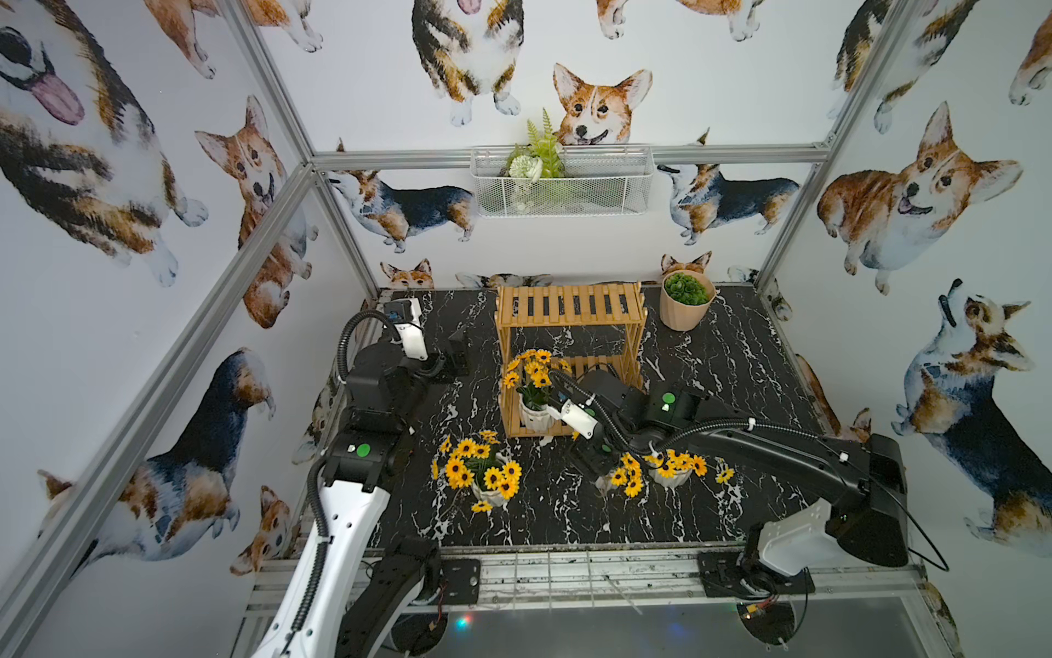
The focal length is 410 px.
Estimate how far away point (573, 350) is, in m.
1.10
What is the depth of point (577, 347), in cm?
110.8
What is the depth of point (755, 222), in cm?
112.0
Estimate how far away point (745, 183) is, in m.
1.04
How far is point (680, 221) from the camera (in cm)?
111.6
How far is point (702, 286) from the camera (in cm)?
110.9
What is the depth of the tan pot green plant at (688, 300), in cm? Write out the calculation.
Physical size ≈ 16.7 cm
Edge pixels: (688, 270), (688, 330)
Size in pixels = 330 − 270 = 60 px
Depth = focal length × physical size / size in pixels = 410 × 16.7 / 60 = 114.1 cm
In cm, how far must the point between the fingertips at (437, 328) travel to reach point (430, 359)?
10.6
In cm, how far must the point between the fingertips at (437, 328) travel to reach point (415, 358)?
10.7
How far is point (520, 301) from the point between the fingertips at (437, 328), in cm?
19.0
